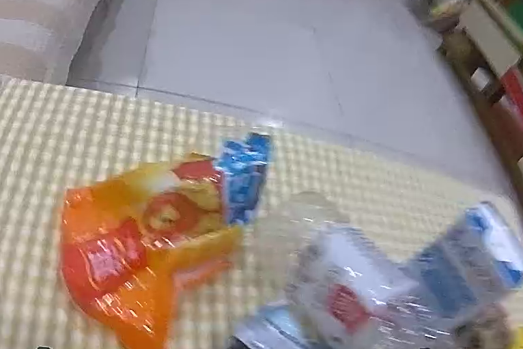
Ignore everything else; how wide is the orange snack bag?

3.5 in

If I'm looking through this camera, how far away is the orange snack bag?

Its depth is about 7.9 in.

